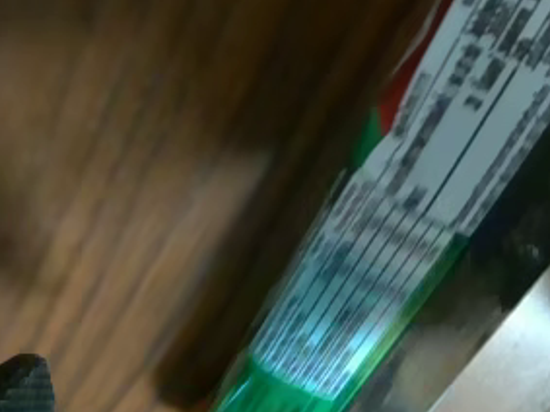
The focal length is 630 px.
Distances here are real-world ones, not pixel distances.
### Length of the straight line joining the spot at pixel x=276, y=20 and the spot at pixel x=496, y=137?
3.4 cm

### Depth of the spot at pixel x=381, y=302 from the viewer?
8.1 cm

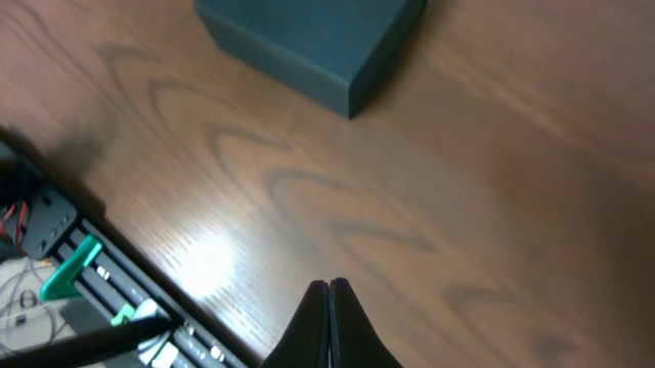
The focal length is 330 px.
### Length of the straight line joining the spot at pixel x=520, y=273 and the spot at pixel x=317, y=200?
22.3 cm

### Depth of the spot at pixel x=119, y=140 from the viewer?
42.0 cm

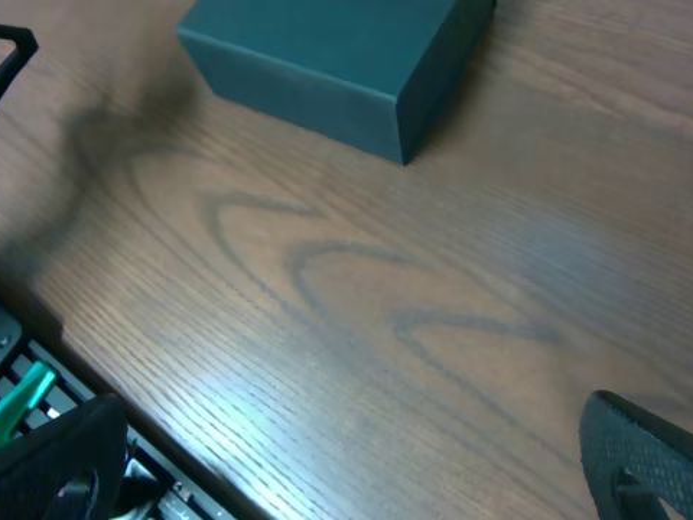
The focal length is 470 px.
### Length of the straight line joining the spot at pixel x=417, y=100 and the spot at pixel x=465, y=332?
17.0 cm

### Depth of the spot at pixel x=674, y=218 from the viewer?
32.2 cm

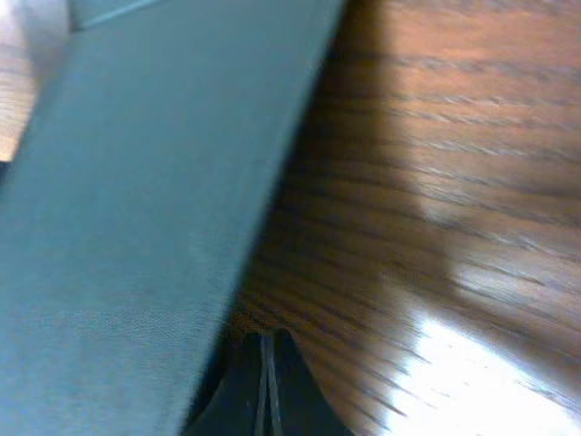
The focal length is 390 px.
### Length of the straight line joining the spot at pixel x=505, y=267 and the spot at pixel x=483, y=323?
1.4 cm

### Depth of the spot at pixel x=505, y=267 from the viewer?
8.7 cm

